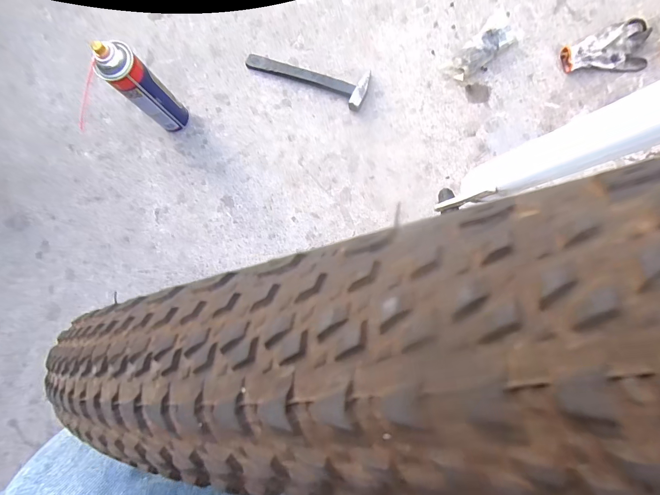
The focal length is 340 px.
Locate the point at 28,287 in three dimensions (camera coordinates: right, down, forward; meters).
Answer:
(-0.638, 0.085, 0.717)

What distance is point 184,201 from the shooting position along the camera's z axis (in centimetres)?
72.5

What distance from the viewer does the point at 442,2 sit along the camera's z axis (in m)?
0.716

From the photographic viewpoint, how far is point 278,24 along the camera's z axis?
73.2 cm

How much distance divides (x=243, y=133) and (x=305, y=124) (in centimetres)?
13.4

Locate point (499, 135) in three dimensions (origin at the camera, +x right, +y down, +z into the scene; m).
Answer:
(0.347, -0.230, 0.695)

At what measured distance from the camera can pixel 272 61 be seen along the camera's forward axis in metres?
0.713

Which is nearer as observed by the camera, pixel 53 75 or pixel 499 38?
pixel 499 38

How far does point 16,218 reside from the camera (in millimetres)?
740

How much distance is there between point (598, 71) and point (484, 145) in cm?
27.2

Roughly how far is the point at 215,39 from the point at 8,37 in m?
0.467

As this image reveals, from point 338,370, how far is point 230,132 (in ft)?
2.308

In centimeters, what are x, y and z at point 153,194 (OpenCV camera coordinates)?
(-37.9, -11.3, 72.8)

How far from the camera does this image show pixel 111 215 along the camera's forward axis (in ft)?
2.406

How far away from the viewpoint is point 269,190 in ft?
2.348

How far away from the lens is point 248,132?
0.726 metres

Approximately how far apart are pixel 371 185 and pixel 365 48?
29.3 cm

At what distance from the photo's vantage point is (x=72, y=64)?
0.750 metres

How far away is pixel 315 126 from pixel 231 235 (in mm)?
290
